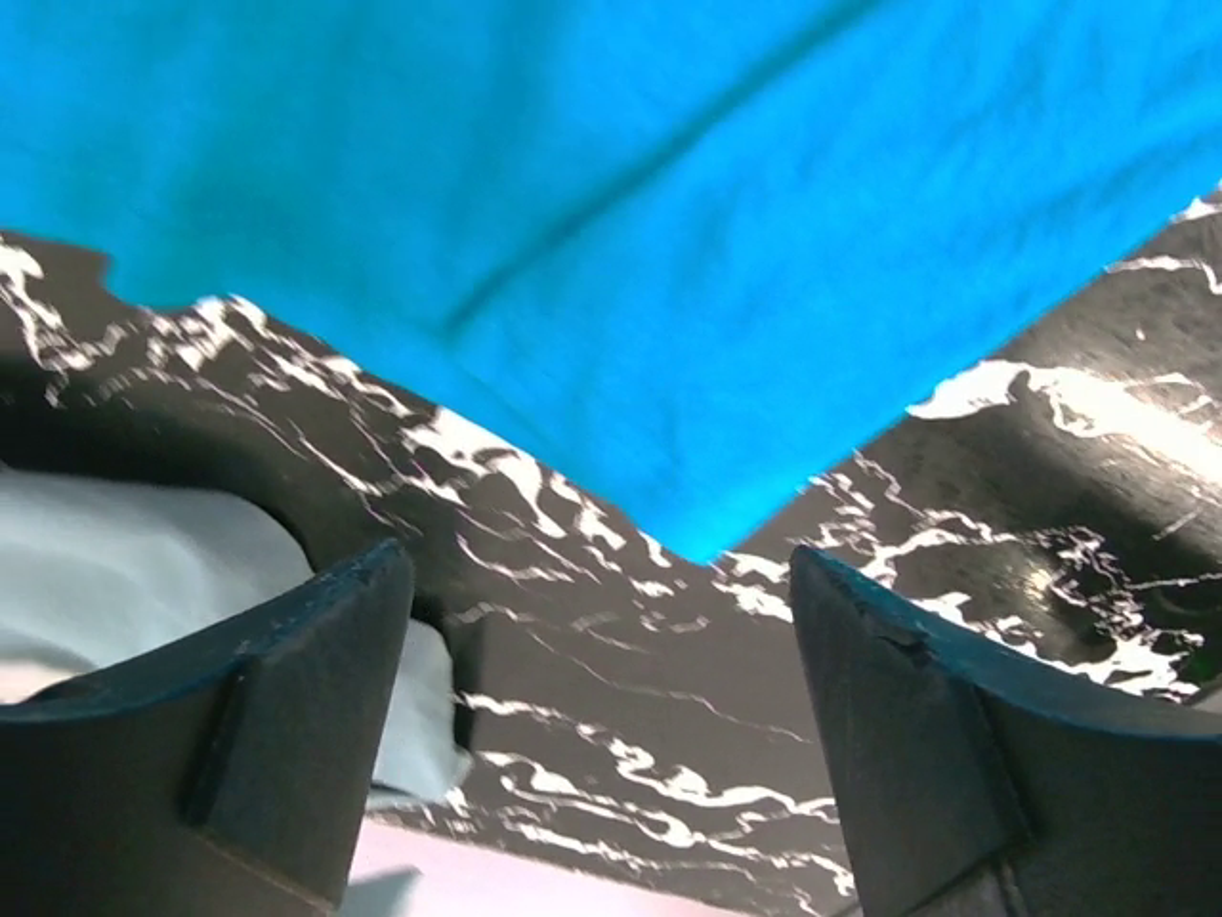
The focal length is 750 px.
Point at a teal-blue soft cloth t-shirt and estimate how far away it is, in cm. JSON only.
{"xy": [676, 243], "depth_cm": 18.0}
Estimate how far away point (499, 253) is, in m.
0.18
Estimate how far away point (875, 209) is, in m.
0.17
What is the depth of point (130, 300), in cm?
16.8
